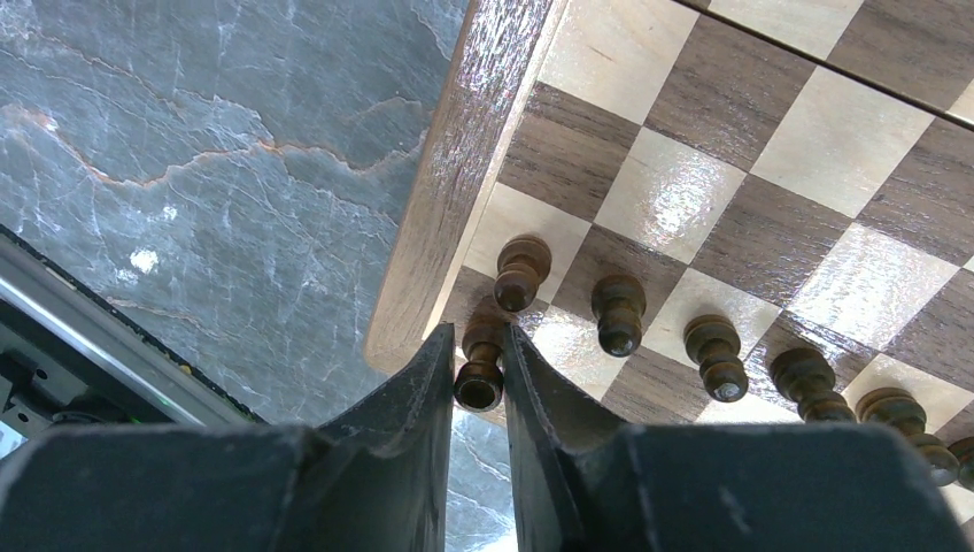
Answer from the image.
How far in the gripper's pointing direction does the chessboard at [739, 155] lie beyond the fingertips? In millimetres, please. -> 24 mm
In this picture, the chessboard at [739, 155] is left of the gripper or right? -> right
